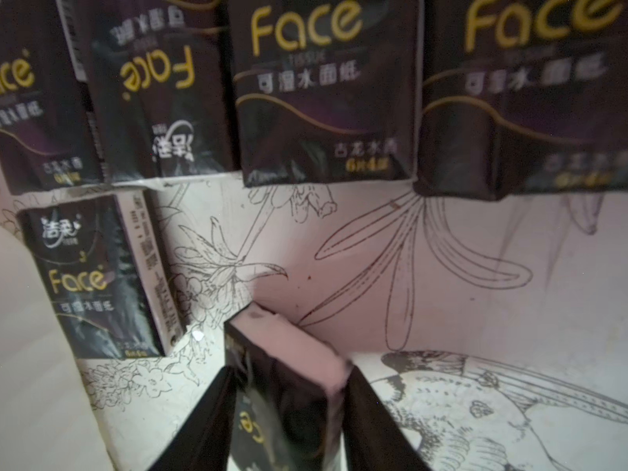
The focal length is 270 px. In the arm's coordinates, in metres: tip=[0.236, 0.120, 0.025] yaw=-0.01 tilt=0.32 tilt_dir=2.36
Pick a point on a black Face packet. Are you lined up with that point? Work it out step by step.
Black Face packet: at (284, 412)
Where the gripper would land: (289, 381)
Offset right in the picture ≈ 0.001 m
Offset up in the picture ≈ 0.000 m
Picture right, in the arm's axes = (cos(yaw), sin(yaw)) = (cos(-0.01), sin(-0.01)) = (1.000, -0.010)
Picture up, in the arm's axes = (-sin(yaw), cos(yaw)) = (0.010, 1.000)
Move = offset right × picture right + offset up × picture up = 0.001 × (1.000, -0.010) + 0.000 × (0.010, 1.000) = (0.001, 0.000) m
Target = tip + move = (0.236, 0.120) + (0.001, 0.000) = (0.237, 0.120) m
Distance to move = √(0.001² + 0.000²) = 0.001 m
Lined up (within 0.02 m)? 0.001 < 0.02, so yes
